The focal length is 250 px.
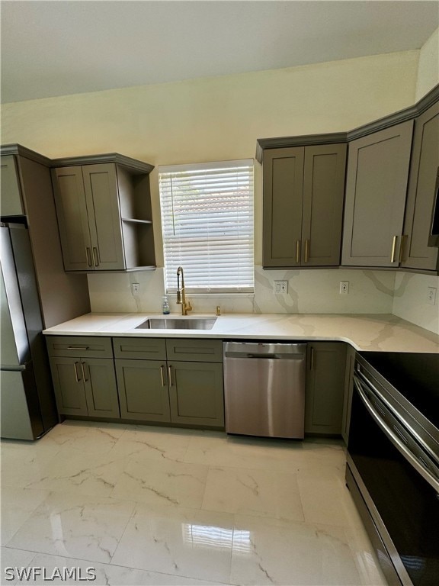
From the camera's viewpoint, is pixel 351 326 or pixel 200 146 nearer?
pixel 351 326

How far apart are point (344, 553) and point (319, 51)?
3.33 m

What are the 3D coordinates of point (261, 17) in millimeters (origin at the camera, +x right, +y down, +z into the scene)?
(278, -1813, 1626)

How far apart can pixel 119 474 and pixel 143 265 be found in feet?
5.93

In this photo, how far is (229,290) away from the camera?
253 cm

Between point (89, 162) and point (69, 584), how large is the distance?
2767mm

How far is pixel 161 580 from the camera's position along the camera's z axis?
1.22m

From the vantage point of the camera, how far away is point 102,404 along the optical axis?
7.48ft

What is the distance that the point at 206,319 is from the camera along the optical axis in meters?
2.45

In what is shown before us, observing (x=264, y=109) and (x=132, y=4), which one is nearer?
(x=132, y=4)

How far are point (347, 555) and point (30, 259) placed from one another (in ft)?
9.50

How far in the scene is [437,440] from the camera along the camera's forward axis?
2.72 ft

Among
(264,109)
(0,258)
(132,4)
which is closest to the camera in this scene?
(132,4)

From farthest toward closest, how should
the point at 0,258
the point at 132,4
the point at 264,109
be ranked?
the point at 264,109, the point at 0,258, the point at 132,4

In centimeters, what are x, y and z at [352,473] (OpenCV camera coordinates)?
(83, 113, 155)

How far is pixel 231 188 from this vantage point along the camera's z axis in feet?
7.77

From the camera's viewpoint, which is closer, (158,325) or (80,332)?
(80,332)

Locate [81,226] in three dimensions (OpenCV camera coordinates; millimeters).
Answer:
(-1273, -617, 2287)

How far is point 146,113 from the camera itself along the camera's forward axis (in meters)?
2.36

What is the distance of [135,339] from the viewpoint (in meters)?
2.10

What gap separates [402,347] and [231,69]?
2550 mm

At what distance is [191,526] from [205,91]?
10.8 ft

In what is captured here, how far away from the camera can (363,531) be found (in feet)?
4.60
